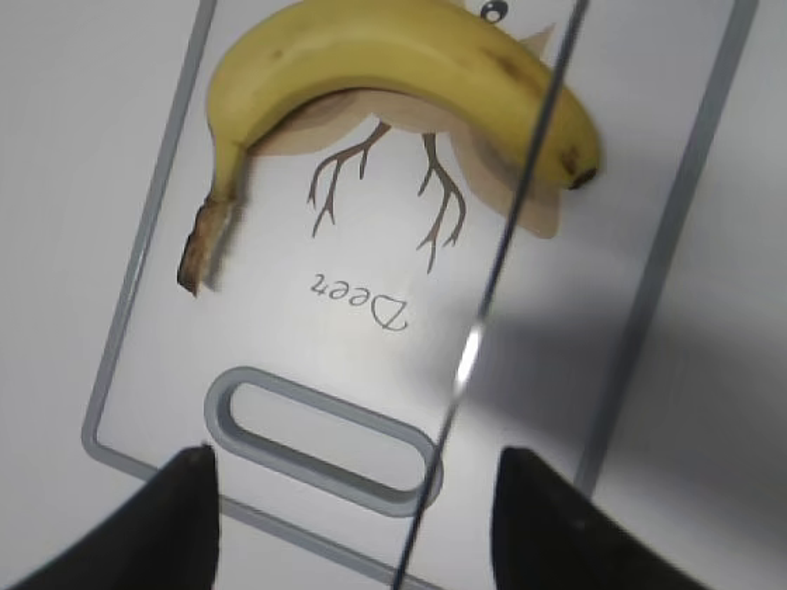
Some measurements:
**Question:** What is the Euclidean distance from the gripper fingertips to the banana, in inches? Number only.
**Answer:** 7.7

